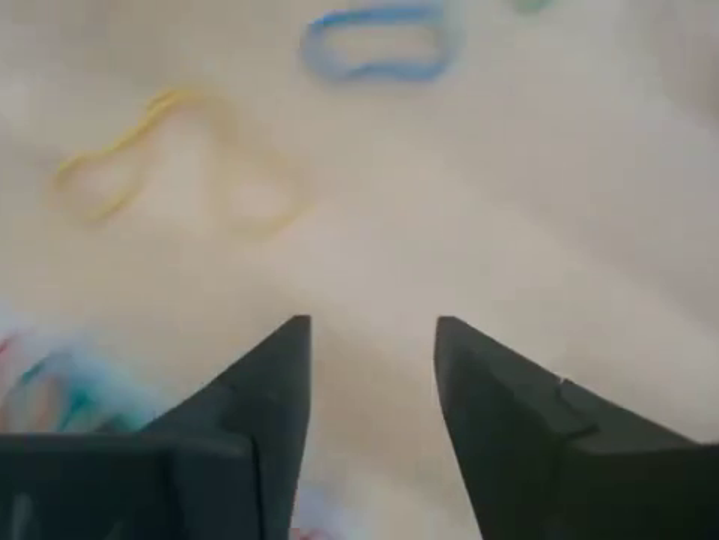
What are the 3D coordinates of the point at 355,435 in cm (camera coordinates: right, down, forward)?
(-0.2, 7.5, 22.2)

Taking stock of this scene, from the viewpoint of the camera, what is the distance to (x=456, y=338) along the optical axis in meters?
0.098

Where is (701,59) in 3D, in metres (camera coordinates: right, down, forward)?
(0.177, -0.109, 0.264)

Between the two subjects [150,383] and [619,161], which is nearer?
[150,383]

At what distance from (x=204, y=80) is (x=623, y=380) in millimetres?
247

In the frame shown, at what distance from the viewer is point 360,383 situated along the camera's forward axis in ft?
0.736

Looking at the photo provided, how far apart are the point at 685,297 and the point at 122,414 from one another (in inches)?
10.80

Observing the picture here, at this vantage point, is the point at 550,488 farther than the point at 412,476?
No

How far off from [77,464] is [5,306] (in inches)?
8.58

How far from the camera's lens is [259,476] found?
0.214 ft

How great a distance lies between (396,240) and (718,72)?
19.3 cm

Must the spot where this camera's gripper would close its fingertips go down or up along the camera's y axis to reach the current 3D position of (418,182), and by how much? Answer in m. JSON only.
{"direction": "up", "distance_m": 0.060}

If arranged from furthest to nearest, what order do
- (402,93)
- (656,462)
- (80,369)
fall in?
(402,93)
(80,369)
(656,462)

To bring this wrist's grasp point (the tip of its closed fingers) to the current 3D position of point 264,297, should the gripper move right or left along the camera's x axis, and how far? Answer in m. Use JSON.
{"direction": "left", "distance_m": 0.046}

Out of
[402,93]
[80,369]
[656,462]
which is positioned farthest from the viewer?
[402,93]

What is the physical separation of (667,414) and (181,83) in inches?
11.10

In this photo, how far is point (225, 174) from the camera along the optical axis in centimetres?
22.2

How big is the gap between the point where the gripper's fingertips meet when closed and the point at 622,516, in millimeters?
62

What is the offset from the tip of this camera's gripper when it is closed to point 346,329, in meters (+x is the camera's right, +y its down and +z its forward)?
(-0.008, 0.009, 0.115)

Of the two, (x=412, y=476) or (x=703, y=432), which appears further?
(x=703, y=432)

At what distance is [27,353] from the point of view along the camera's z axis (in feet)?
0.664

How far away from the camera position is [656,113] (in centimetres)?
25.7

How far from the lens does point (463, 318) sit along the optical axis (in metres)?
0.234

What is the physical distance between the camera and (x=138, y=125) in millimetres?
217

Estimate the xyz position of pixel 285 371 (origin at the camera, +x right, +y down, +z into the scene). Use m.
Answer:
(-0.012, 0.017, 0.080)

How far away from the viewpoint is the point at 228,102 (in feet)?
0.736

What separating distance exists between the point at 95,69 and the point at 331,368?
177mm
